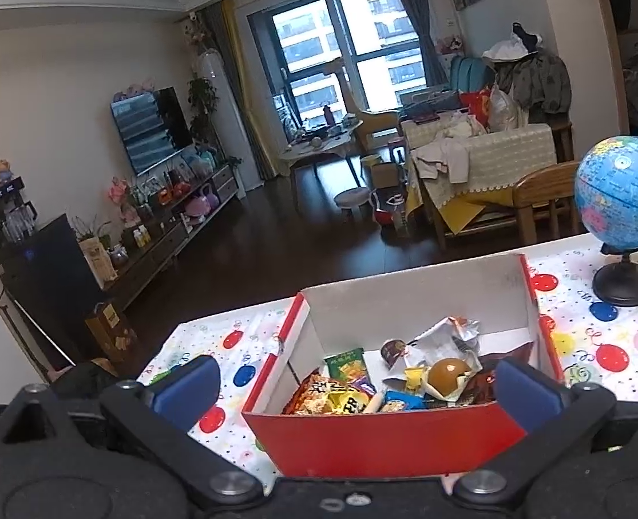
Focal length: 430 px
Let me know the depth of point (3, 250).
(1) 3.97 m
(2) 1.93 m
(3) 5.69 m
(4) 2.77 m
2
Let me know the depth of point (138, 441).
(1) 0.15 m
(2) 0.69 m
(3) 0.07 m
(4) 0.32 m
3
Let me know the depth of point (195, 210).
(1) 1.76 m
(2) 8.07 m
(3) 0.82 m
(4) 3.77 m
4
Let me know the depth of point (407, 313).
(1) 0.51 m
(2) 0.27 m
1
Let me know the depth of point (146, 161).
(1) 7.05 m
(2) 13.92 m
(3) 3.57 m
3
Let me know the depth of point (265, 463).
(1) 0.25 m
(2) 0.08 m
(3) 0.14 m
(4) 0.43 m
4
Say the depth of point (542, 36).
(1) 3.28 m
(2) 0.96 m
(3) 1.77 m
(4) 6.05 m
3
